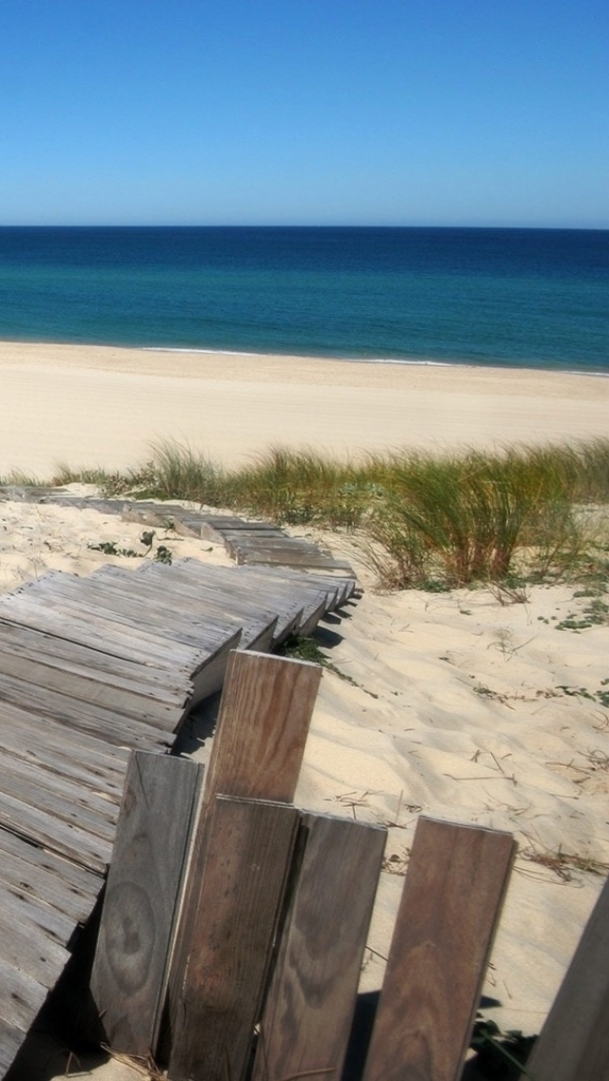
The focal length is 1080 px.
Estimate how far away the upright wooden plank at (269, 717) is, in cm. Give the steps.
Opposite edges: (277, 656), (248, 799)
True span ≈ 26.0 cm
Apparent span = √((277 - 248)² + (799 - 656)²) = 146 px
Depth = focal length · true span / apparent span = 1080 · 26.0 / 146 = 192.3 cm
